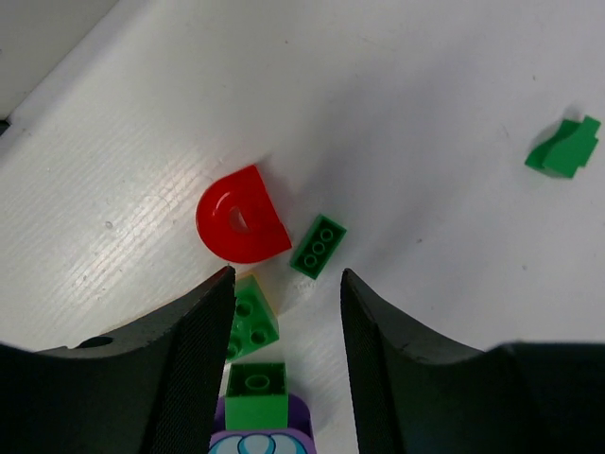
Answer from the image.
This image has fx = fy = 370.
> Along the viewing direction, how far away is the green block located at column 255, row 392? Answer in a sentence.
The distance between the lens and the green block located at column 255, row 392 is 7.5 inches.
> does the camera sit more than 20 inches from point column 501, row 320
Answer yes or no.
No
> Range to the green bar brick located at column 318, row 246? Answer in a sentence.
The depth at the green bar brick located at column 318, row 246 is 7.8 inches.
> What's the camera depth reading for the green square brick located at column 251, row 322? Answer in a sentence.
Looking through the camera, the green square brick located at column 251, row 322 is about 7.1 inches away.
> whats closer to the camera point column 584, row 199 or point column 64, row 84
Answer in a sentence.
Of point column 584, row 199 and point column 64, row 84, nearest the camera position is point column 64, row 84.
> Of the red half-round brick located at column 241, row 216 and point column 182, row 395, which one is farther from the camera? Answer in a sentence.
In terms of distance to the camera, between point column 182, row 395 and the red half-round brick located at column 241, row 216 the larger belongs to the red half-round brick located at column 241, row 216.
> Can you estimate how far point column 584, row 199 is from point column 182, row 395? Answer in a sentence.
Point column 182, row 395 and point column 584, row 199 sit about 9.4 inches from each other.
> Which is nearer to us in this shot, point column 509, row 364 or point column 327, row 214? Answer in a sentence.
For point column 509, row 364 versus point column 327, row 214, closer to the camera is point column 509, row 364.
